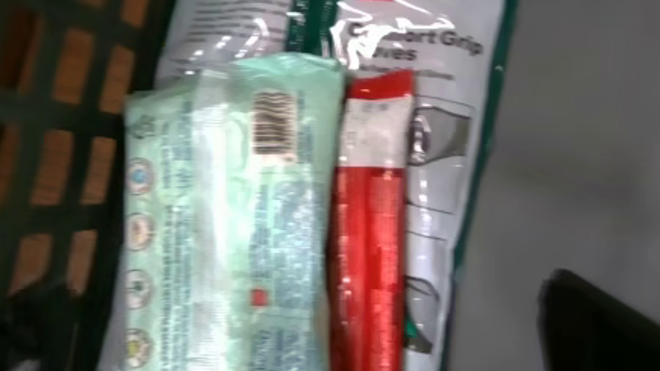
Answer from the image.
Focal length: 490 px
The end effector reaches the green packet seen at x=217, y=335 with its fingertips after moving three centimetres left, six centimetres down and four centimetres forward.
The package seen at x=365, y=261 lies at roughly sixteen centimetres from the camera.
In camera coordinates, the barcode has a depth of seventeen centimetres.
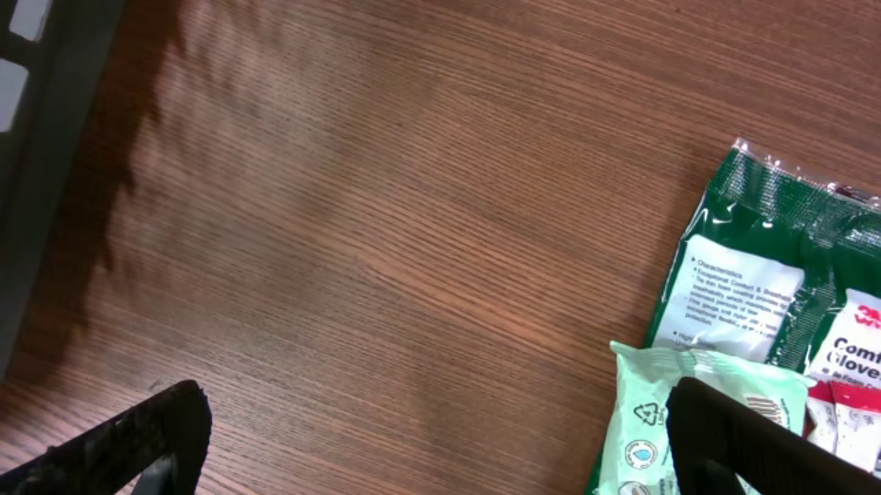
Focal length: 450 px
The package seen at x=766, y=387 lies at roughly nineteen centimetres from the camera.
